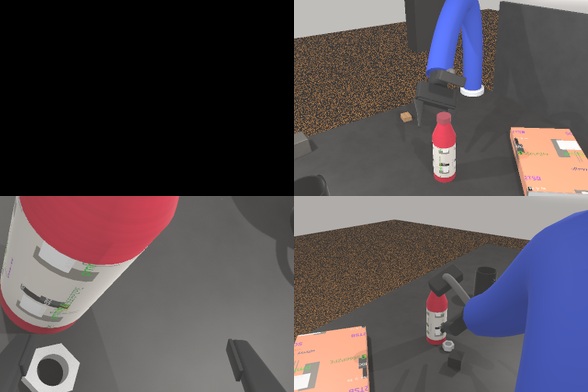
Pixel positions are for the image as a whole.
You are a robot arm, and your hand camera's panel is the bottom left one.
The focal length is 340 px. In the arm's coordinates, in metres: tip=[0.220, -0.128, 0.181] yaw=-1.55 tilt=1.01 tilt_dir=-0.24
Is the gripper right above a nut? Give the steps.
Nut: at (65, 364)
Going straight down, the gripper lands at: (71, 375)
Gap right in the picture ≈ -0.003 m
Gap up in the picture ≈ 0.006 m
Picture right, in the arm's axes = (cos(yaw), sin(yaw)) = (cos(-1.55), sin(-1.55)) = (0.021, -1.000)
Picture up, in the arm's axes = (-sin(yaw), cos(yaw)) = (1.000, 0.021)
Move = gap right × picture right + gap up × picture up = -0.003 × (0.021, -1.000) + 0.006 × (1.000, 0.021) = (0.006, 0.003) m
New position = tip + move = (0.220, -0.128) + (0.006, 0.003) = (0.226, -0.125) m
Distance to move = √(0.006² + 0.003²) = 0.007 m
Lined up (within 0.02 m)? 0.007 < 0.02, so yes
